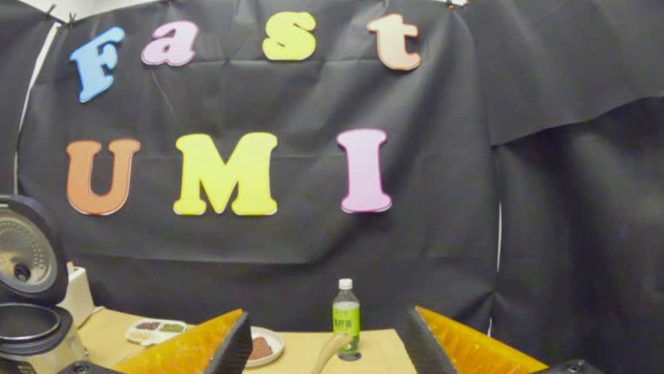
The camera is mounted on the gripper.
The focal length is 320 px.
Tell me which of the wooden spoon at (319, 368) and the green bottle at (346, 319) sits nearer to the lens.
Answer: the wooden spoon
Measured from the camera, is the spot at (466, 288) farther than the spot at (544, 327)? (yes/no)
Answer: yes
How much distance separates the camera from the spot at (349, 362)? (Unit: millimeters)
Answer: 622 mm
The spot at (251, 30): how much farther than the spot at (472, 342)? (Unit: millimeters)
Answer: 925 mm
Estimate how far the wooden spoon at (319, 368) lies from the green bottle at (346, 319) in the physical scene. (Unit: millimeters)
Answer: 248 mm
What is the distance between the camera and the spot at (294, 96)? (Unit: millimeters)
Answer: 1058 mm
